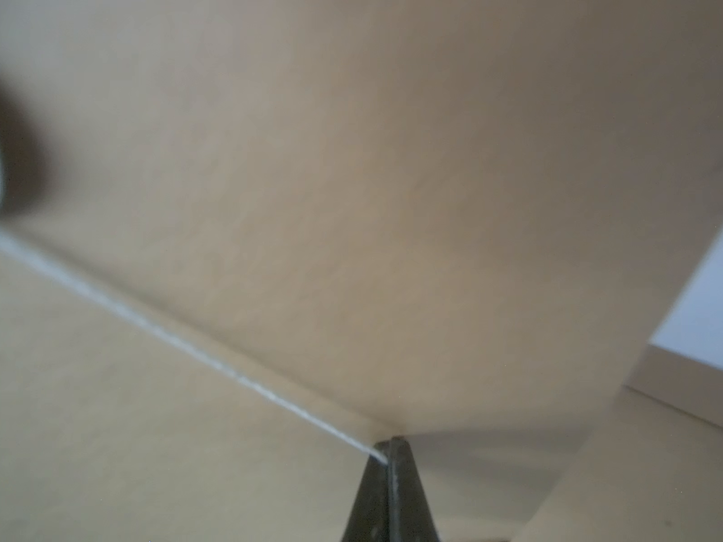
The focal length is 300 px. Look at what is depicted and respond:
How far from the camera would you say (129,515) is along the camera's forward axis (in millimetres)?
91

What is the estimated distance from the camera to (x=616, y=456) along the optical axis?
0.824ft

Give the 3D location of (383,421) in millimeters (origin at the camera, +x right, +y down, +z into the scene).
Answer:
(7, 44, 93)

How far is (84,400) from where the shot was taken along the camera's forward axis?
7.1cm

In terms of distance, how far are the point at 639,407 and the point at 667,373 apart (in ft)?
0.139

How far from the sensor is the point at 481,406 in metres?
0.093

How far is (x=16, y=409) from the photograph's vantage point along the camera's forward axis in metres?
0.069

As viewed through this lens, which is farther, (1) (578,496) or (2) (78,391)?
(1) (578,496)

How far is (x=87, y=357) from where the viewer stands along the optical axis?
0.065 metres

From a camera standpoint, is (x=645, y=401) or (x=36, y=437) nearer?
(x=36, y=437)

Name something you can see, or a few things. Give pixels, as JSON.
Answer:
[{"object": "string", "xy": [175, 340]}]

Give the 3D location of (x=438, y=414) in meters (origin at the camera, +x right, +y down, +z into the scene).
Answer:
(0.025, 0.043, 0.093)

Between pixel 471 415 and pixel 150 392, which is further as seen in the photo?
pixel 471 415

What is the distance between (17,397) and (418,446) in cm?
10.3

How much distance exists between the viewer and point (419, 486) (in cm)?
7.2

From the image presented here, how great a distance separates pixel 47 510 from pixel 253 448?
0.192 feet

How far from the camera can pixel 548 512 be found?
248mm
